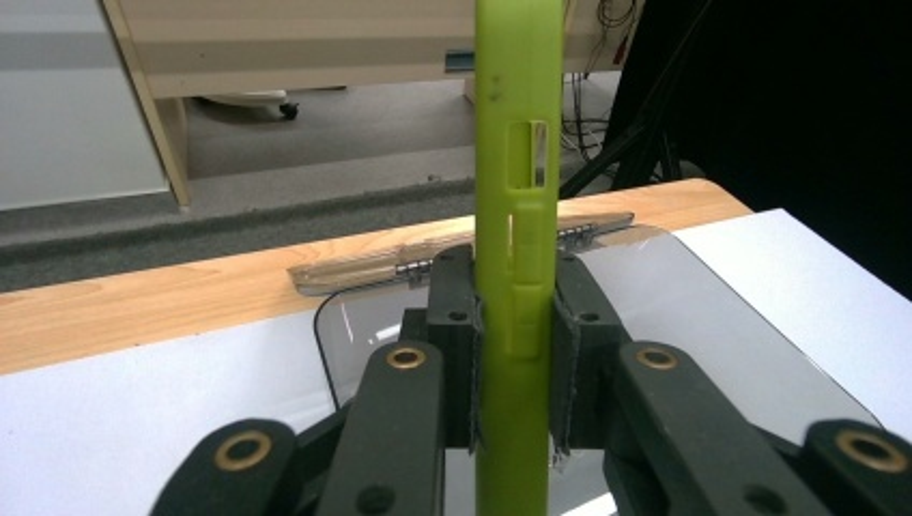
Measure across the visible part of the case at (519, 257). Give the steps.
Actual size ≈ 1.5 cm
Opposite edges: (474, 257), (555, 258)
Apparent size = √((555 − 474)² + (258 − 257)²) = 81 px
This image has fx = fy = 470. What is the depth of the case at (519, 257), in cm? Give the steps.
Distance = focal length × actual size ÷ apparent size = 470 × 1.5 ÷ 81 = 8.7 cm
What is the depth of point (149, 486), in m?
0.246
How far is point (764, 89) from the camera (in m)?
1.254
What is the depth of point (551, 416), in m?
0.089
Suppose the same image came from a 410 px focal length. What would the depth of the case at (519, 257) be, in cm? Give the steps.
Distance = focal length × actual size ÷ apparent size = 410 × 1.5 ÷ 81 = 7.6 cm
